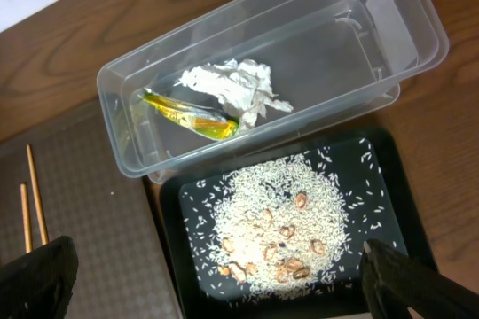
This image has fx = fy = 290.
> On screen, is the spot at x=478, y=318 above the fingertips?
no
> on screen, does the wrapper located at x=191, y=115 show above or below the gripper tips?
above
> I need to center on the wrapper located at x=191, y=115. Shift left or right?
left
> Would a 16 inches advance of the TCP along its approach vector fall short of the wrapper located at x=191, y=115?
no
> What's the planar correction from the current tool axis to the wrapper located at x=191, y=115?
left 1.3 inches / down 1.2 inches
